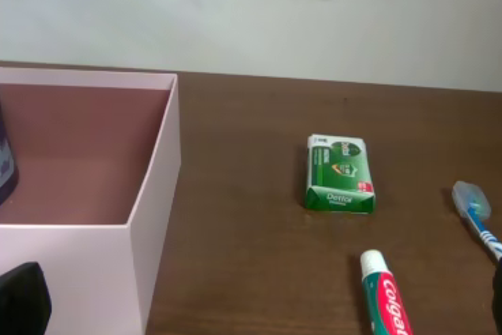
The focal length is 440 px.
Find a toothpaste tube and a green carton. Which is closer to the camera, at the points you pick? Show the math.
Toothpaste tube: at (392, 331), depth: about 25.8 cm
Green carton: at (340, 192), depth: about 36.5 cm
Comparison: 25.8 < 36.5
Closer: toothpaste tube
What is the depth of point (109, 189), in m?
0.39
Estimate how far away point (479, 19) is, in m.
0.59
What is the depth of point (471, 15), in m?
0.59
